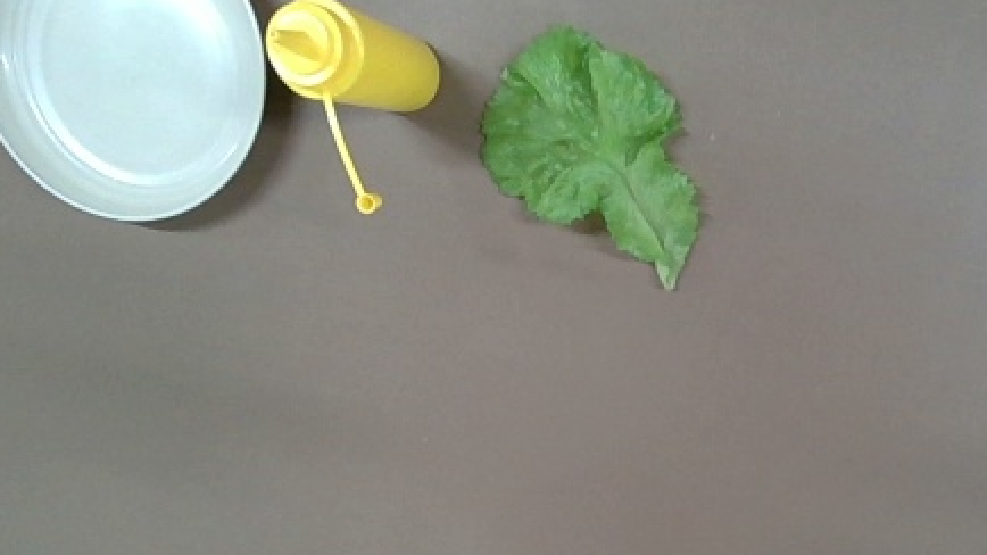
Prompt: Which side of the image centre is crowded by the yellow squeeze bottle near x=333, y=55, right or left?
Response: left

Prompt: Because of the yellow squeeze bottle near x=333, y=55, which side of the frame is the risky lane, right or left?
Response: left

